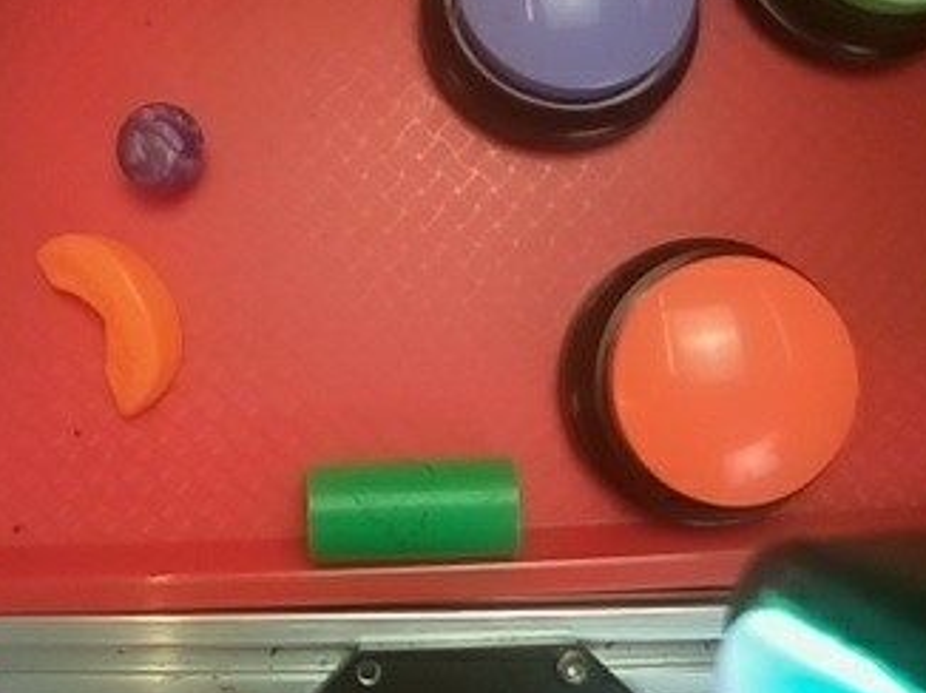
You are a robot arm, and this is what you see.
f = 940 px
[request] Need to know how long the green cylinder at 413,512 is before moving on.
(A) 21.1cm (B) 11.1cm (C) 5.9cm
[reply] C
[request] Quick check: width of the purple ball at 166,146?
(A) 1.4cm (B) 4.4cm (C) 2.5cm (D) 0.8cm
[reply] C
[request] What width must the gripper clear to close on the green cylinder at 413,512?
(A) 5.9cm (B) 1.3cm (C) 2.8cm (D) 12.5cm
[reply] C
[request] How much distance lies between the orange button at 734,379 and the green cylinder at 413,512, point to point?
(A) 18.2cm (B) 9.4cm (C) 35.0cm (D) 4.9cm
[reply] B
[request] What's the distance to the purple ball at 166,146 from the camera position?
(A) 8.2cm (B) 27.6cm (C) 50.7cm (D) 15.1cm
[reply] B
